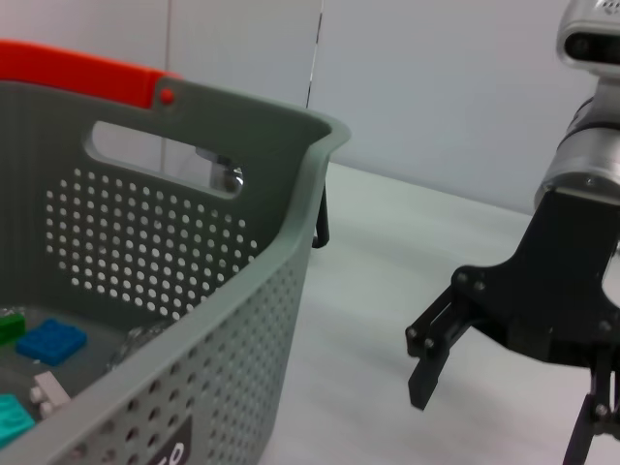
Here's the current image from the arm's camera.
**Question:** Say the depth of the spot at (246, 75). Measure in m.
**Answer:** 0.720m.

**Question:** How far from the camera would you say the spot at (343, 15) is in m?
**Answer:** 0.849m.

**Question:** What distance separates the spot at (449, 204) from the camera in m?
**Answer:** 0.812m.

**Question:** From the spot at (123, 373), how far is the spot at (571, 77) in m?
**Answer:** 0.760m.

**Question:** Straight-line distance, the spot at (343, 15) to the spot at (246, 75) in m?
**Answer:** 0.216m.

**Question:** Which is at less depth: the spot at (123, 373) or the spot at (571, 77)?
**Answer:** The spot at (123, 373).

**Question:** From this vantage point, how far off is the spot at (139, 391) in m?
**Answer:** 0.153m.

